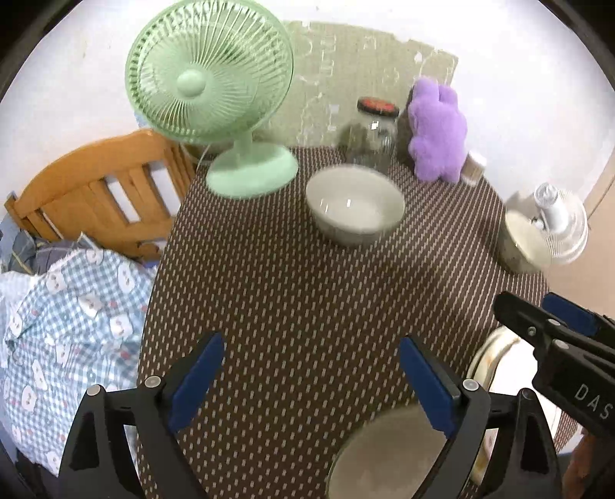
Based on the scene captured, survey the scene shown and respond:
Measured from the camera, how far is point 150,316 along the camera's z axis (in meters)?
0.24

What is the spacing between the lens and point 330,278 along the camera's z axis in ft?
0.94

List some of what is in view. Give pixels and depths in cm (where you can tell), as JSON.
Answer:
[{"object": "wooden chair", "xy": [96, 192]}, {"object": "green desk fan", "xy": [210, 77], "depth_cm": 16.8}, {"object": "glass jar", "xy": [375, 134]}, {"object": "brown patterned cloth", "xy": [277, 292], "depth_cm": 27.4}, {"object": "purple plush toy", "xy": [438, 131], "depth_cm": 34.4}, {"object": "white patterned plates", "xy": [496, 357], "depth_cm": 18.7}]

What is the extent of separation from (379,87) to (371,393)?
51.4cm

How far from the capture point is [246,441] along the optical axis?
0.593 feet

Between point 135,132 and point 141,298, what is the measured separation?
42.2cm

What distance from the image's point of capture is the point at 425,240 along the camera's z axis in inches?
12.99

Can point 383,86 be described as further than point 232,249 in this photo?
Yes

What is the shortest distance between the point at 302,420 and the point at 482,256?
36.1cm

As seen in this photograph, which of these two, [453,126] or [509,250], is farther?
[453,126]

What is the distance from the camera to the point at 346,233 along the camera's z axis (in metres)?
0.25

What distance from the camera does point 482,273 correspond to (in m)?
0.30

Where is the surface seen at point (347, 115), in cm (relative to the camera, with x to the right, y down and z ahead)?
(7.7, -31.3, 41.2)

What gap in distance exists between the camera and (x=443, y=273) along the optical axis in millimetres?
299

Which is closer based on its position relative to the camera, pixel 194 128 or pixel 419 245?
pixel 194 128

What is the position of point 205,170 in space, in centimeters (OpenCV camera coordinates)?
(-20.7, -19.1, 40.8)

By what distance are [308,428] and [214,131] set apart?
1.143 feet

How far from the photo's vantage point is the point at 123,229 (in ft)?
1.85
